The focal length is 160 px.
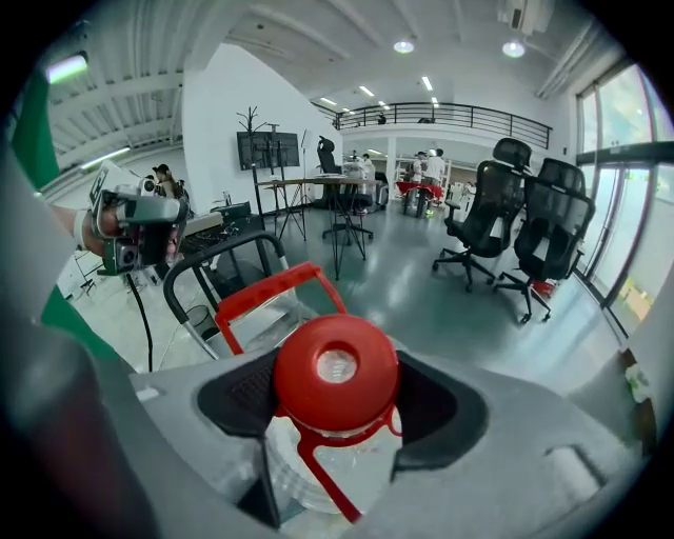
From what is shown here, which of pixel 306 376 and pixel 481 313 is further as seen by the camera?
pixel 481 313

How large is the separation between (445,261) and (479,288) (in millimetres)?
403

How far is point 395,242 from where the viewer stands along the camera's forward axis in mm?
1970

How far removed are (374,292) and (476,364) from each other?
0.798 meters

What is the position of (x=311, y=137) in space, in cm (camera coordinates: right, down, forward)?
(-64.4, -314.5, 304.8)

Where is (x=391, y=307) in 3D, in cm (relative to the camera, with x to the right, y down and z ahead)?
(34.8, 23.8, 102.4)

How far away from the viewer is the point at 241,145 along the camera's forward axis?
2.038m

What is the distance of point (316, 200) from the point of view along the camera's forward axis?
3650 mm

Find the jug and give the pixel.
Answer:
(337, 368)

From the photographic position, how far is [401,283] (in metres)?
1.245

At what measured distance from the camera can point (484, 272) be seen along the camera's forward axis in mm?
1221

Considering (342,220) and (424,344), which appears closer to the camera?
(424,344)

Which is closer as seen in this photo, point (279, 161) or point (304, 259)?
point (304, 259)

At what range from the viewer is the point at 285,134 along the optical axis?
95.60 inches

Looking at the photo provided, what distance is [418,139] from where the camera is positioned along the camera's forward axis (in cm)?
398.0

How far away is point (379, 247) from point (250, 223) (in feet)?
4.532

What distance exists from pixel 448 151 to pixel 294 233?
591.7cm

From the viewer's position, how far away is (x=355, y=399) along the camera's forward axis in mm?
62
